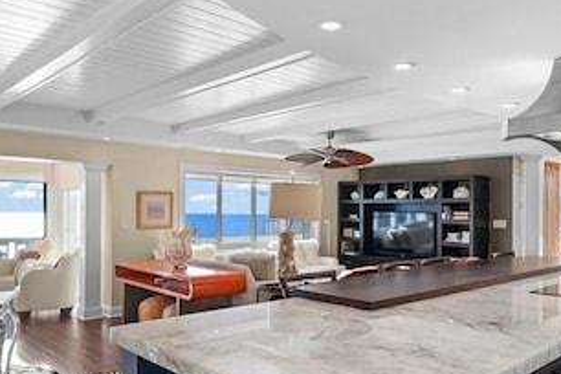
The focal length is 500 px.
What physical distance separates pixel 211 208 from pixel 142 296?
3027 millimetres

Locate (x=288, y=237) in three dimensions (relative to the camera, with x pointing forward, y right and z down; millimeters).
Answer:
(3085, 63, 320)

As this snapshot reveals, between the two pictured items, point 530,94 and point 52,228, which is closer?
point 530,94

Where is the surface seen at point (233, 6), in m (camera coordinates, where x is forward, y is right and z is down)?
(2.28, -0.19, -0.79)

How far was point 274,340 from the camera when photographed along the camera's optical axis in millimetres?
1654

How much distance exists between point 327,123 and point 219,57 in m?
2.58

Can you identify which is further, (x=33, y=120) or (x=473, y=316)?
(x=33, y=120)

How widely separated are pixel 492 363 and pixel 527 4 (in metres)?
1.55

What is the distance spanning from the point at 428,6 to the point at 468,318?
1.34m

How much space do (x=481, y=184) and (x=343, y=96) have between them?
4412mm

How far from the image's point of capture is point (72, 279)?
650 cm

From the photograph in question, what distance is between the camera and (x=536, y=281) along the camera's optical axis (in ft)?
9.73

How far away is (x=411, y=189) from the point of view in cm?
856

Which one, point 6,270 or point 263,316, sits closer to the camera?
point 263,316

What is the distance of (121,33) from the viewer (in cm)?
299

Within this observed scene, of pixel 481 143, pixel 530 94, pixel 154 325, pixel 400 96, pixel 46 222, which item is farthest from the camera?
pixel 46 222

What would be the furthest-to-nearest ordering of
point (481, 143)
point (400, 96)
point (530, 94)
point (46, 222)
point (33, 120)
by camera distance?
point (46, 222)
point (481, 143)
point (33, 120)
point (400, 96)
point (530, 94)

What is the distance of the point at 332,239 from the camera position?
9.58 metres

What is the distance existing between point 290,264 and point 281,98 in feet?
7.43

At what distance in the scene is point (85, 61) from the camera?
12.5ft

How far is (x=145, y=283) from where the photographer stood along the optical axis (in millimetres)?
4448

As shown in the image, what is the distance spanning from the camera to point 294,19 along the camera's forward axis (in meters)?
2.37

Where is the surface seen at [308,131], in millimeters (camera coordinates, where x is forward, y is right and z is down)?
(6690, 407, -724)
